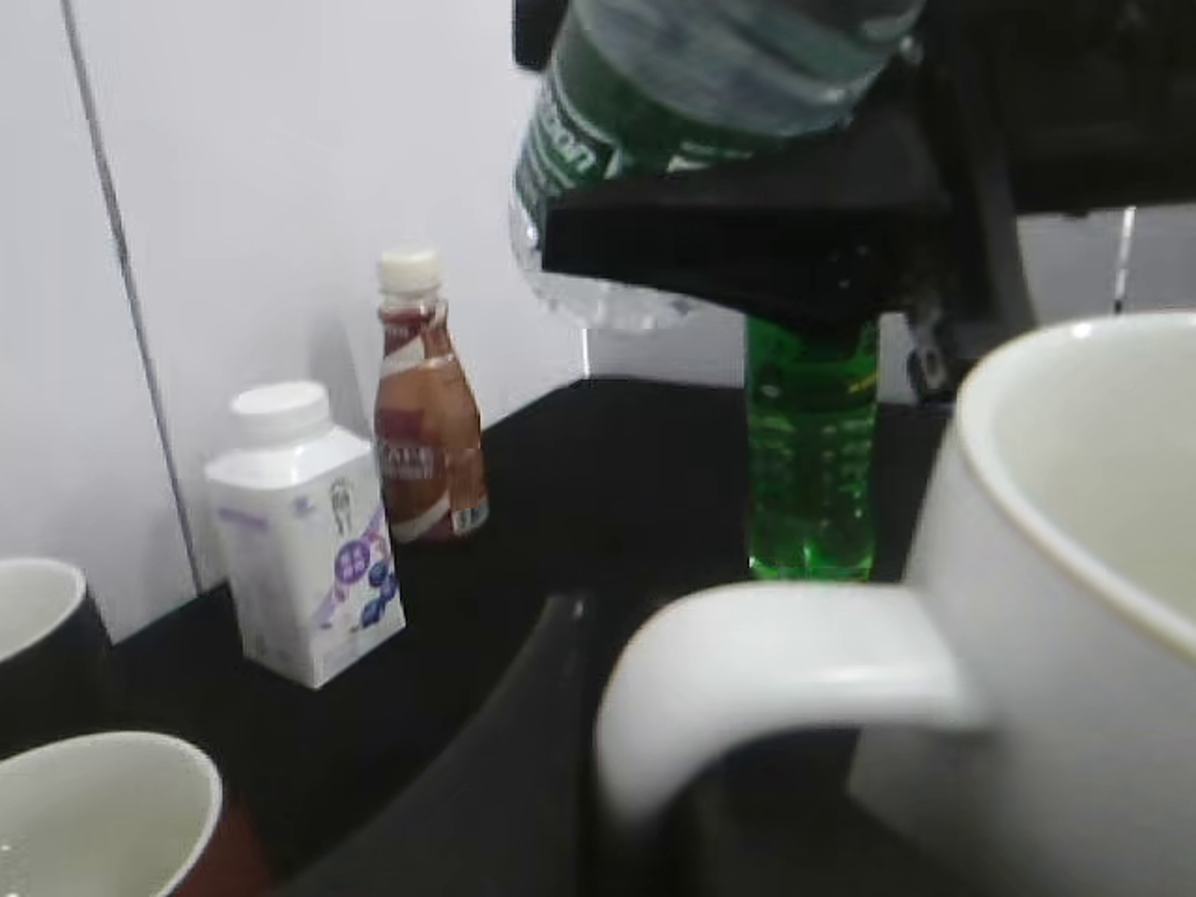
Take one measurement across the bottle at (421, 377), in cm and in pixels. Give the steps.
True span ≈ 13.3 cm
Edges: (408, 249), (439, 539)
Span in the image = √((439 − 408)² + (539 − 249)²) = 292 px
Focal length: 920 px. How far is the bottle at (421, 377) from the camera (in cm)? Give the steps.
Distance = focal length × true span / span in the image = 920 × 13.3 / 292 = 41.9 cm
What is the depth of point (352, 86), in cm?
49.8
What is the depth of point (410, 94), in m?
0.536
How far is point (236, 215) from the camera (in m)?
0.450
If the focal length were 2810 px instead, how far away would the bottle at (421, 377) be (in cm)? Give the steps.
Distance = focal length × true span / span in the image = 2810 × 13.3 / 292 = 128.0 cm
